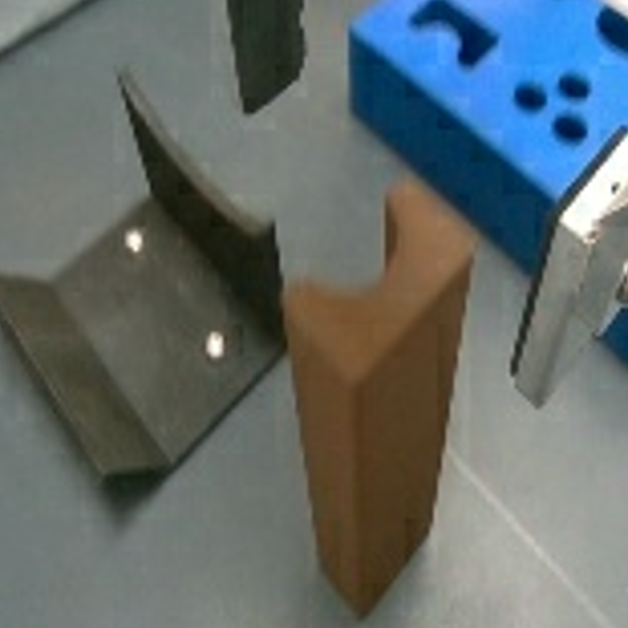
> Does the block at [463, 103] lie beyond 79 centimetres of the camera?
nope
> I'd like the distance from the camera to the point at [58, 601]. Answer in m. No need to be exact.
0.29
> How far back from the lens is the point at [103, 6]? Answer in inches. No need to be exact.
19
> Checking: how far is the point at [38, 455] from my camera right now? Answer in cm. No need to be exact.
32
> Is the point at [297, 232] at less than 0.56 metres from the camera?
yep
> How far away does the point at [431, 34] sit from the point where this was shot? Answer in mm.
371
